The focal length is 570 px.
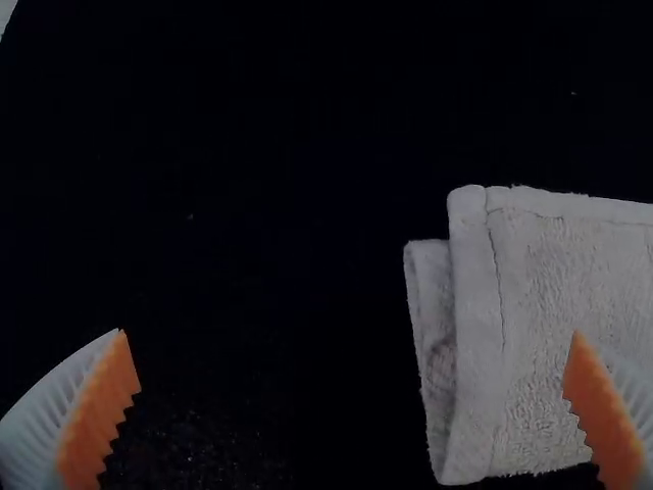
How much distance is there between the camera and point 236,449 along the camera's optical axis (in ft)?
0.61

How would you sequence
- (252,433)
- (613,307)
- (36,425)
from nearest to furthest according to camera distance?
1. (36,425)
2. (613,307)
3. (252,433)

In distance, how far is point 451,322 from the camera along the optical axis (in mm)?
162

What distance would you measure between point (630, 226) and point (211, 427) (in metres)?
0.17

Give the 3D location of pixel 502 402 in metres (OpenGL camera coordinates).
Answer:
(0.040, -0.040, -0.144)

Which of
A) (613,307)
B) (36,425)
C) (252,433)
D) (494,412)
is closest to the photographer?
(36,425)

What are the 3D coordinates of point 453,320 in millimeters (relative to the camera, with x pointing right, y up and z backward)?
(29, -19, -162)

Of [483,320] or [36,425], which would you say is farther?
[483,320]

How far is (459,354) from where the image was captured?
14.5 centimetres

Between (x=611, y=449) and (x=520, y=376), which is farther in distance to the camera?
(x=520, y=376)

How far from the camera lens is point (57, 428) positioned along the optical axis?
85mm

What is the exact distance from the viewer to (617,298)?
6.55 inches

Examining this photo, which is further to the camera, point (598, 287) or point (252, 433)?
point (252, 433)

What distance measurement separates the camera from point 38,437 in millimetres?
82

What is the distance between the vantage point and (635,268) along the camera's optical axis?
172 millimetres

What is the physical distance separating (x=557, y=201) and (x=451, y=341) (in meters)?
0.06

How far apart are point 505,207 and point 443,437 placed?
0.07m

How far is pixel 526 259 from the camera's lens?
0.533 feet

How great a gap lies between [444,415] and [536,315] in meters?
0.04

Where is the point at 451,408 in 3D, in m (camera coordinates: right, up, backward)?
(0.028, -0.045, -0.157)

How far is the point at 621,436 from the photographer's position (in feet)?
0.29

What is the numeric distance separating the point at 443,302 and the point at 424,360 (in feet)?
0.06
